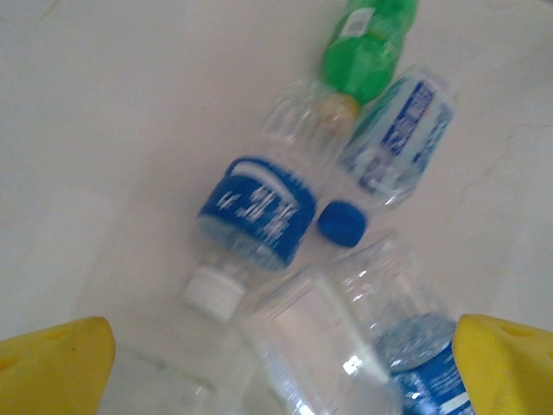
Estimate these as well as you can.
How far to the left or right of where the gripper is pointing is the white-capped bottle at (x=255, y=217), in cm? 1.4 centimeters to the left.
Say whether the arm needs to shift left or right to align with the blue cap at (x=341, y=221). I'd say right.
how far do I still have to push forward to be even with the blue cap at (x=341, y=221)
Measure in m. Estimated 0.129 meters.
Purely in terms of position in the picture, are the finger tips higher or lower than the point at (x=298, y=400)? The finger tips are higher in the picture.
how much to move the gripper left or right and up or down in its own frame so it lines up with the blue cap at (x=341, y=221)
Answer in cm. Move the gripper 4.0 centimeters to the right and 3.4 centimeters down.
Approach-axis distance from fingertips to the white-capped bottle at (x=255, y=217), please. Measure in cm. About 9.0 centimeters.
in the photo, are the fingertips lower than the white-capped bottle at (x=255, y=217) Yes.
